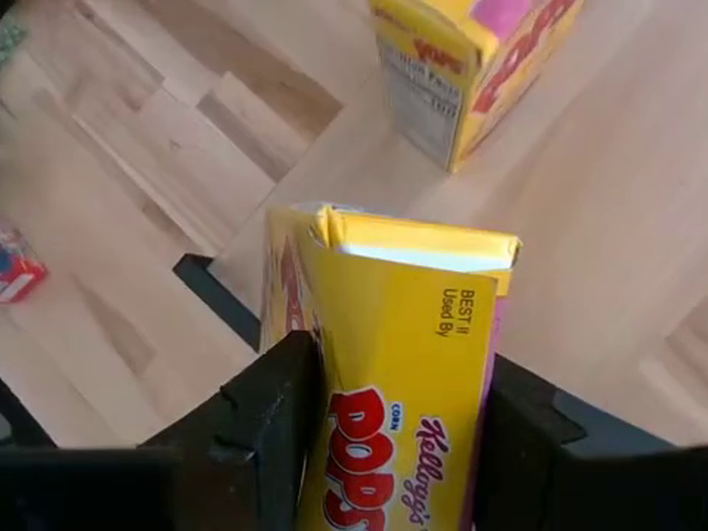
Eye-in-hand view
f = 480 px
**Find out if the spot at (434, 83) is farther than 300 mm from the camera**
nope

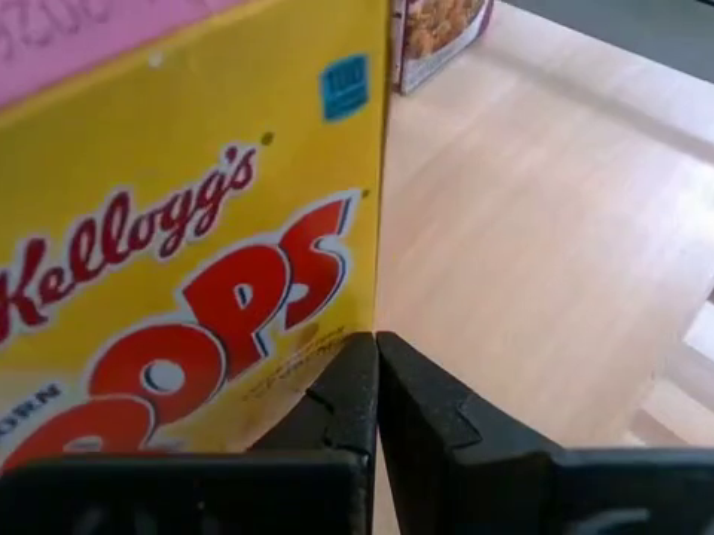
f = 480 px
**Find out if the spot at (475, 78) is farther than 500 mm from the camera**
nope

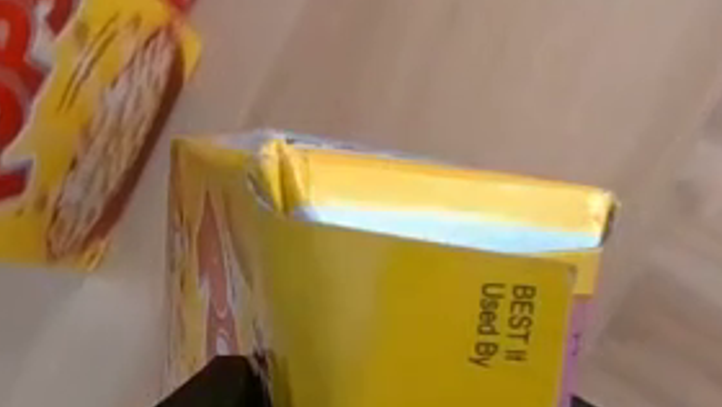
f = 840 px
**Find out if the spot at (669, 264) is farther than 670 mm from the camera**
nope

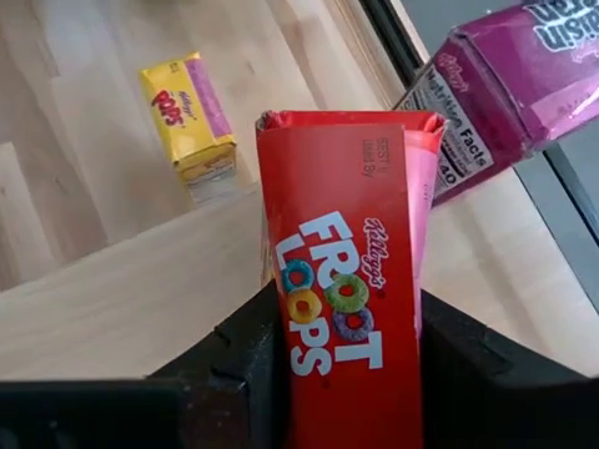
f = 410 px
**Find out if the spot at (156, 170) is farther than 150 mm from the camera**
yep

